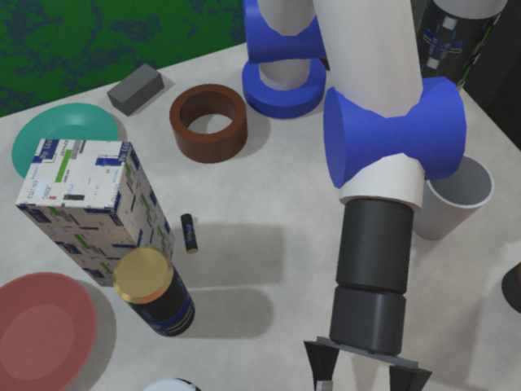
[request] Checking: how far is the battery at (189, 234) from my camera right now (cm)? Format: JSON
[reply] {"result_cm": 52.5}
[request] i need the depth for the plate at (44, 331)
(in cm) Format: JSON
[reply] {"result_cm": 47.9}
[request] Looking at this photo, what's the depth of the can at (155, 290) (cm)? Format: JSON
[reply] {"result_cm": 36.5}
[request] Is the point at (450, 194) more distant from the camera than 100 cm? Format: JSON
[reply] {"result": false}
